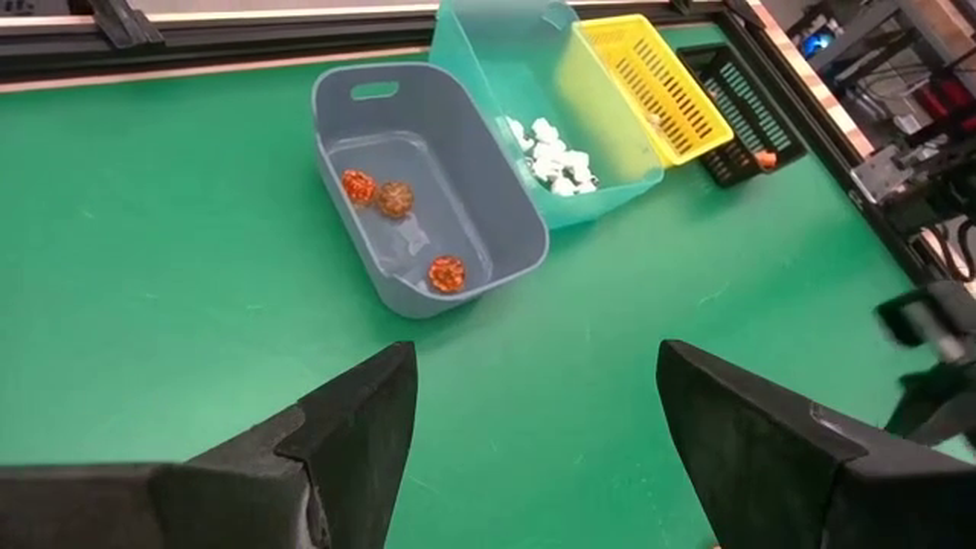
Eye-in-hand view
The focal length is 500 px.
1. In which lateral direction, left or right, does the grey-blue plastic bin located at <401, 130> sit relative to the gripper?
Left
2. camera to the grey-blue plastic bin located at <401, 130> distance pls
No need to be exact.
35 centimetres
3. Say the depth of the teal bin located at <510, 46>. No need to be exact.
43 centimetres
